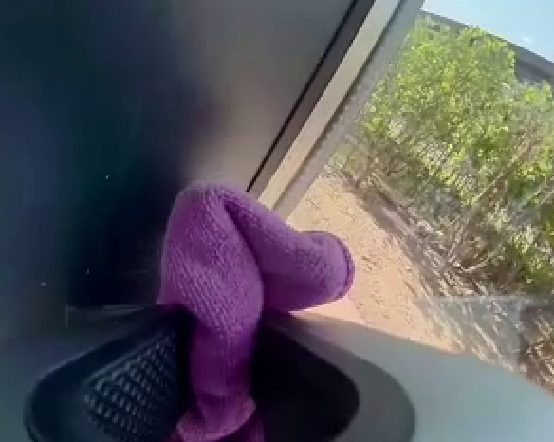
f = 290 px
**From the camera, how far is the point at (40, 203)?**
75 millimeters

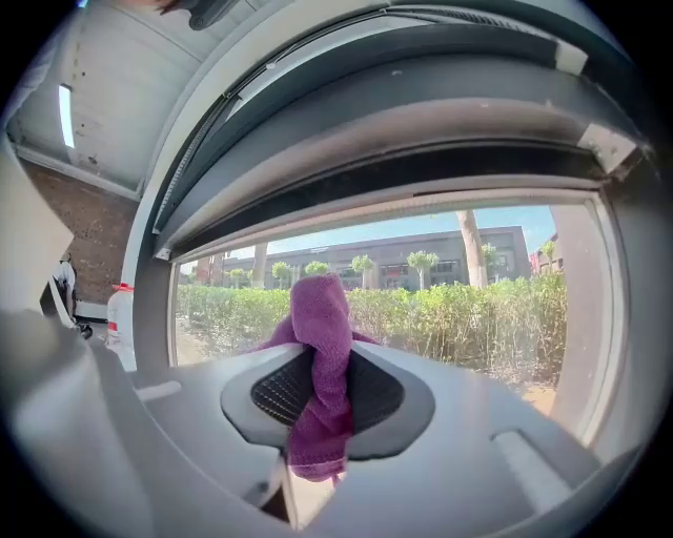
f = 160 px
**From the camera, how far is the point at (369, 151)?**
98 millimeters

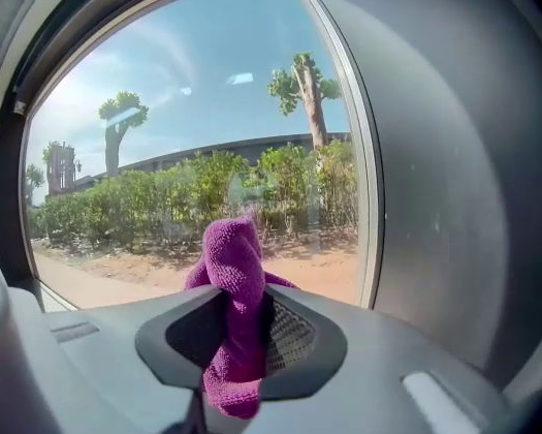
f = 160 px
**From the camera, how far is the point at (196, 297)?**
74 millimeters

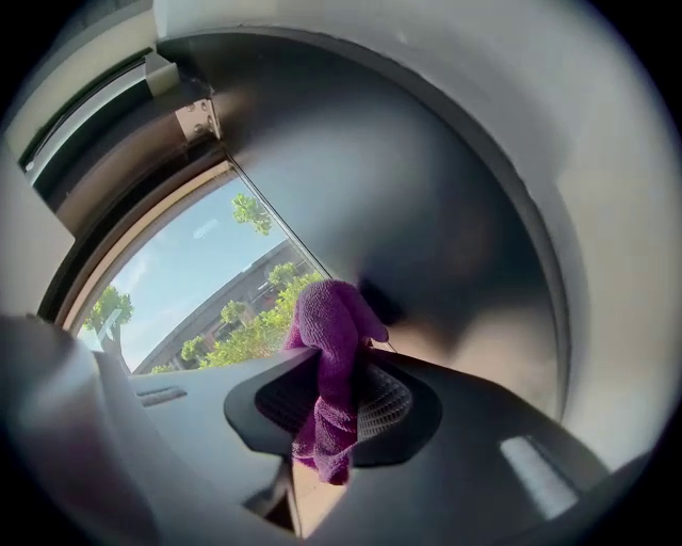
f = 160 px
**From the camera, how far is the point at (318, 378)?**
88 millimeters

